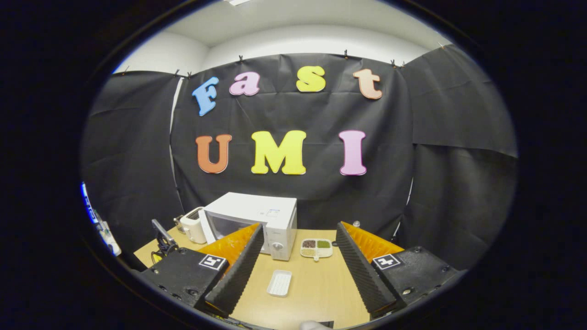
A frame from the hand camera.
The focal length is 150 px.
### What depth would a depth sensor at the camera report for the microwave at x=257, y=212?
Close to 23.4 in.

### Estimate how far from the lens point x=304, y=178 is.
36.1 in from the camera.

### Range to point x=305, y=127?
Maybe 34.9 in.

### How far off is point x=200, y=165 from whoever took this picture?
It's 36.9 in away.

